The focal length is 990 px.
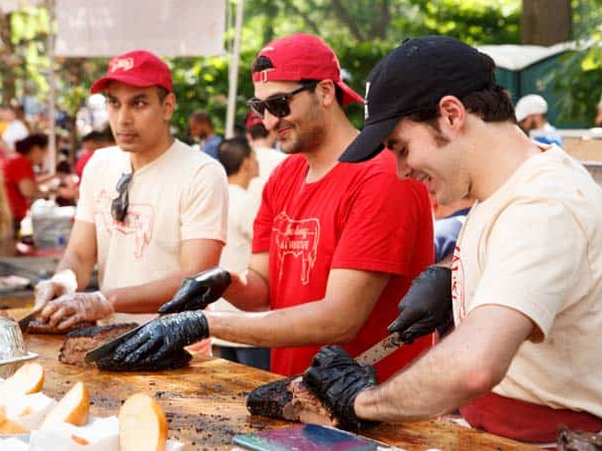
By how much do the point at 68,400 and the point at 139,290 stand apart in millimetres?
1499

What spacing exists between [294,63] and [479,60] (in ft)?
3.86

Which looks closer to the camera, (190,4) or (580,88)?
(190,4)

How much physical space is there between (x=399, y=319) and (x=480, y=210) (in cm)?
49

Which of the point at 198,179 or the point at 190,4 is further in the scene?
the point at 190,4

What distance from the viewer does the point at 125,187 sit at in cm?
421

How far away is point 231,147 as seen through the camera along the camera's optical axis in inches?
276

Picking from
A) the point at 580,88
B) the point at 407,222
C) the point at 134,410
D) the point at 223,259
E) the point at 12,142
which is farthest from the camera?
the point at 12,142

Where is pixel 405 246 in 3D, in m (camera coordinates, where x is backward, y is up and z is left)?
(-3.26, -0.07, -0.34)

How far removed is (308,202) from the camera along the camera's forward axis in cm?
347

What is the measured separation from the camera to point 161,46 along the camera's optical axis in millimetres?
6957

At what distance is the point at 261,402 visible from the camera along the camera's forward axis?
8.67ft

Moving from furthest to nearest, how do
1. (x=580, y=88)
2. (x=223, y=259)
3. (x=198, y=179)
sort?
(x=580, y=88)
(x=223, y=259)
(x=198, y=179)

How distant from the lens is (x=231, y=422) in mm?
2613

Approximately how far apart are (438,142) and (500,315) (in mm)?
472

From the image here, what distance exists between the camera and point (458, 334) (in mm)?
2176

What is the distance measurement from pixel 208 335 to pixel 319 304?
0.37m

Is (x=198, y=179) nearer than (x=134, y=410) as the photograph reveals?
No

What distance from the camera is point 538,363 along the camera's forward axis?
2378 millimetres

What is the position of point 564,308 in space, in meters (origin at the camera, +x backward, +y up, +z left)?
(-2.26, -0.19, -0.60)

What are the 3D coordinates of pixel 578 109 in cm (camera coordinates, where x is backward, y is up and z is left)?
(-876, 103, -244)

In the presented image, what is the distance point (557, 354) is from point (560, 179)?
0.42m

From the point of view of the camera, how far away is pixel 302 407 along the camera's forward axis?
101 inches
